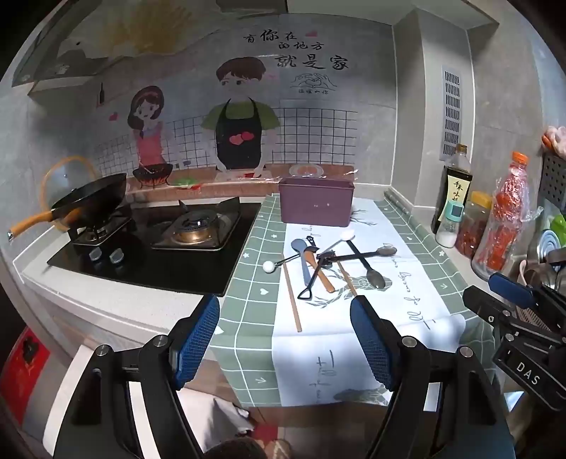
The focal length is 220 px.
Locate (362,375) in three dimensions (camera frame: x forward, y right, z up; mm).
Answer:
(264, 117, -205)

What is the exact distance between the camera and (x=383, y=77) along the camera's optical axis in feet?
1.718

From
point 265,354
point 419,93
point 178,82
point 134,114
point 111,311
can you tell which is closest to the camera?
point 265,354

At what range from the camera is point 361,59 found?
1.645 ft

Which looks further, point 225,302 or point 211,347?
point 225,302

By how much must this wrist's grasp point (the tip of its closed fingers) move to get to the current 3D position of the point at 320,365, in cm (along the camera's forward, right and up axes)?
(12.1, 4.9, -13.5)

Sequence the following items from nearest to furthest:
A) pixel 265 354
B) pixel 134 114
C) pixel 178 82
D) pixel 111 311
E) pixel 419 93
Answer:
pixel 265 354
pixel 111 311
pixel 419 93
pixel 178 82
pixel 134 114

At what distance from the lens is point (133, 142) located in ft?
2.238

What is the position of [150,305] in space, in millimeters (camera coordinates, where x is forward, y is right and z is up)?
(321, -236, -118)

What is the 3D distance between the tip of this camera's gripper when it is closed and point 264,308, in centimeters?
21.1

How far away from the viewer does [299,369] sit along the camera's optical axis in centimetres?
25.6

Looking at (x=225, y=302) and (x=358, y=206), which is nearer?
(x=225, y=302)

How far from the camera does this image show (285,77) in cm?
56.1

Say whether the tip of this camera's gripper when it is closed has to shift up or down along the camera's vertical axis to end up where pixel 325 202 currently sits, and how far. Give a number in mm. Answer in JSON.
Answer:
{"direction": "up", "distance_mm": 125}

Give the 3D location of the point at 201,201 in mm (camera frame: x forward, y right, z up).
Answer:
(756, -303, 136)

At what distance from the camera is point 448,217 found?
430 millimetres

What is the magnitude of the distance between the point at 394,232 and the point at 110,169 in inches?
46.06

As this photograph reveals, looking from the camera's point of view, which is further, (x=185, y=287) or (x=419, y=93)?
(x=419, y=93)

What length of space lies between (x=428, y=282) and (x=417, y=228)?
206 mm

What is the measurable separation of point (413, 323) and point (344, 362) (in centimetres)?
11.3

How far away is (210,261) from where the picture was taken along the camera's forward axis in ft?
1.400

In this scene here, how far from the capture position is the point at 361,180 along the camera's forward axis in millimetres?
724

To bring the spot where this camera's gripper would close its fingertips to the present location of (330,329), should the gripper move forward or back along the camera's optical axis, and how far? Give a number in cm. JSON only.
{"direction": "forward", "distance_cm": 15.4}

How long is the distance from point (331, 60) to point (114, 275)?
2.823 feet

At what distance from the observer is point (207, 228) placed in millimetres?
507

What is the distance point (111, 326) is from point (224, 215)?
0.424m

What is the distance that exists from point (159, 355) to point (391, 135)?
0.813m
